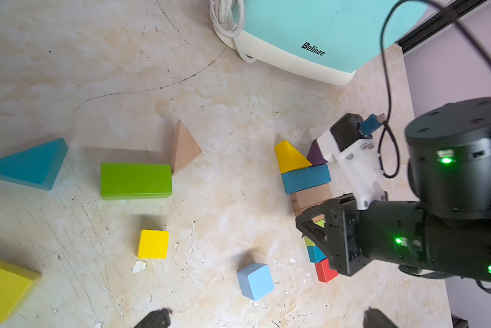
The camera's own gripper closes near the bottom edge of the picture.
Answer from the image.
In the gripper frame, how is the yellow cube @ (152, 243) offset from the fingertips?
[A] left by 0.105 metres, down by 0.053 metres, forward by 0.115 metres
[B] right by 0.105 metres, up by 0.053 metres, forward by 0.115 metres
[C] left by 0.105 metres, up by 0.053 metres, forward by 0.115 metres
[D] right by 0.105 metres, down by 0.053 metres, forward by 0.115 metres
A
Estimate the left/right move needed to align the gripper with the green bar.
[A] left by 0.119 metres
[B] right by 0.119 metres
A
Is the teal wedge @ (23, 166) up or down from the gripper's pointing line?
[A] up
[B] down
A
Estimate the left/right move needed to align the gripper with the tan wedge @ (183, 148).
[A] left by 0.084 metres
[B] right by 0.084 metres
A
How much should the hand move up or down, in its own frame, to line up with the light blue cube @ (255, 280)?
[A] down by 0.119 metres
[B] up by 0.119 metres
A
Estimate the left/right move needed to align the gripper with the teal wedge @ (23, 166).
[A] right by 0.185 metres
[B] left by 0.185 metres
B
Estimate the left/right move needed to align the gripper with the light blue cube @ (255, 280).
Left by 0.007 metres
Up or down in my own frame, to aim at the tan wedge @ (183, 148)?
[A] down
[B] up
B
